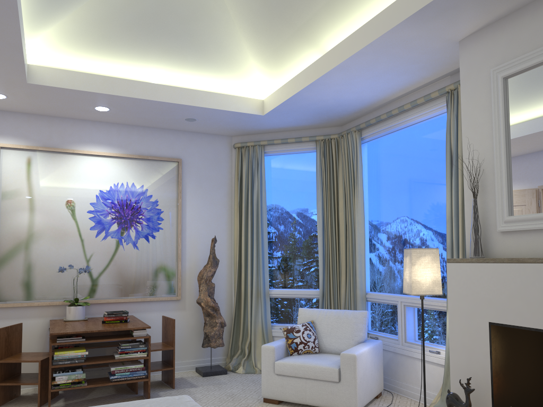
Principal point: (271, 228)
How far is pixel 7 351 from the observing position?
380 cm

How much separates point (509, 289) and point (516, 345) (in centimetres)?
41

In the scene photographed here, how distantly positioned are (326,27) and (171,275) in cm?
279

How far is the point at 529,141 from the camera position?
8.20 feet

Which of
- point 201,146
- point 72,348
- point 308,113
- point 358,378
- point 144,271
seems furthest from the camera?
point 201,146

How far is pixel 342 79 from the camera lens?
358 cm

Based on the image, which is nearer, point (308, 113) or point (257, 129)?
point (308, 113)

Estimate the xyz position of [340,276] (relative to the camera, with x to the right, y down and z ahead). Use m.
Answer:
(0.69, 0.48, 4.68)

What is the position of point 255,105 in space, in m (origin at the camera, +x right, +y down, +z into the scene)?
(-0.15, -1.16, 4.42)

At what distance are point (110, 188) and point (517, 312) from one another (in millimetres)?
3680

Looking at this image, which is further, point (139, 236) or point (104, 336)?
point (139, 236)

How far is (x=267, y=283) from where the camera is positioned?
4.96 metres

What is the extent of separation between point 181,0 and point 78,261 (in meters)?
2.49

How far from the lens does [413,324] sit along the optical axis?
385 cm

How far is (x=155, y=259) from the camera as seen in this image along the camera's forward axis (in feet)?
15.6

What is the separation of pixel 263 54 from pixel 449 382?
301 cm

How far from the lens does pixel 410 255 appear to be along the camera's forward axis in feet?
10.6

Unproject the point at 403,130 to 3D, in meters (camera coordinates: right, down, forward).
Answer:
(1.15, -0.86, 4.10)

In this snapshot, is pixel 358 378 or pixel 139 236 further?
pixel 139 236

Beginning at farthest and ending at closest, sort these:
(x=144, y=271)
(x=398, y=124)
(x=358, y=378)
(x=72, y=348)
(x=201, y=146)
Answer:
(x=201, y=146)
(x=144, y=271)
(x=398, y=124)
(x=72, y=348)
(x=358, y=378)

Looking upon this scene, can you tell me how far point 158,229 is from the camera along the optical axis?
4.78 meters

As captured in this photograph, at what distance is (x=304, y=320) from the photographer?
4073 mm

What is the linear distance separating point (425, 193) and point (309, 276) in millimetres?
1584
